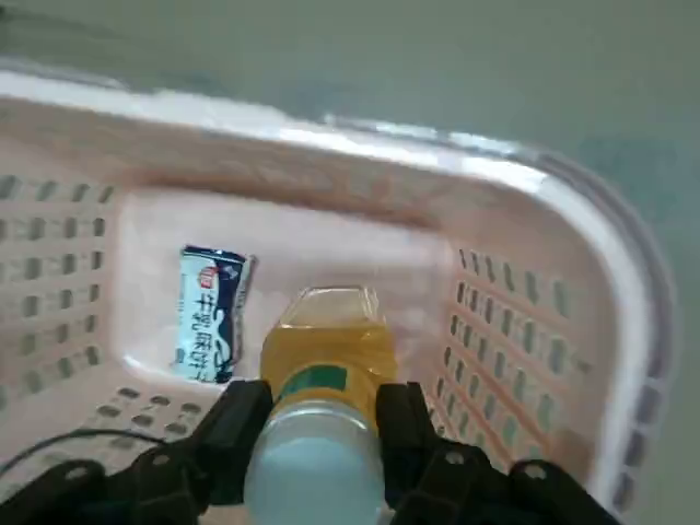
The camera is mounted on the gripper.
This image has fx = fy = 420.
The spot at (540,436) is 14.1 centimeters above the tabletop.
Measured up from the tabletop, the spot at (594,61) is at 0.0 centimeters.
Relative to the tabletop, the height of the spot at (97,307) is 2.2 centimeters.
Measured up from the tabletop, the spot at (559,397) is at 14.7 centimeters.
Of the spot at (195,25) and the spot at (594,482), the spot at (195,25) is lower.
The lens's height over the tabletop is 29.7 centimeters.
